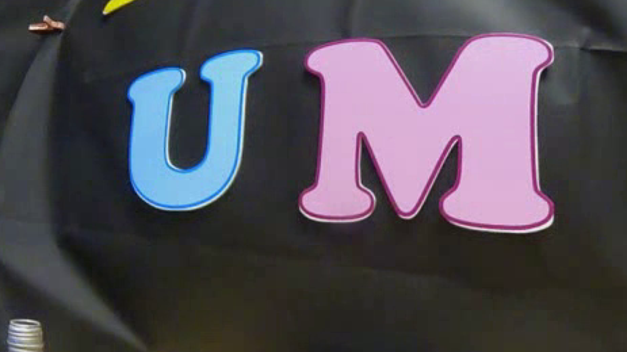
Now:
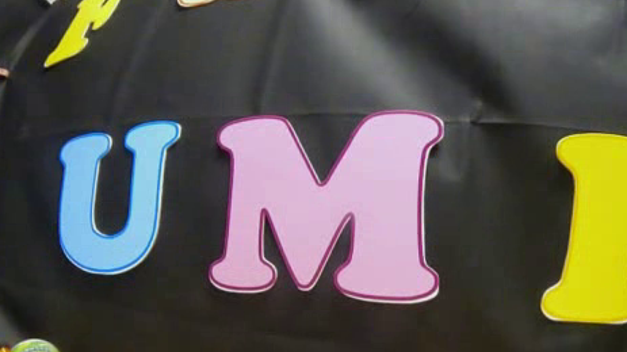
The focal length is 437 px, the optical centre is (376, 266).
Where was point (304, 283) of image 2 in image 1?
[406, 211]
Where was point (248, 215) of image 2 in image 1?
[343, 140]
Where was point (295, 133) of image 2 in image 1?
[392, 55]
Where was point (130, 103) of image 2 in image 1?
[203, 36]
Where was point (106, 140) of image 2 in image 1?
[179, 73]
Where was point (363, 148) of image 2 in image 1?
[468, 70]
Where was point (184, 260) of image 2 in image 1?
[271, 190]
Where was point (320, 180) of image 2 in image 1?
[422, 102]
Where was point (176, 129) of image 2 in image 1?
[258, 57]
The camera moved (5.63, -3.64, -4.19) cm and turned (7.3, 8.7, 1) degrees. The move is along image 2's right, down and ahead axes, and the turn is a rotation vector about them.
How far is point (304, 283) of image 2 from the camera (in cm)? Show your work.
In image 1: (406, 211)
Lens distortion: too large to triangulate
Estimated depth ≈ 63.3 cm
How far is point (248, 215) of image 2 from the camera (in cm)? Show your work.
In image 1: (343, 140)
Lens distortion: too large to triangulate
Estimated depth ≈ 66.0 cm
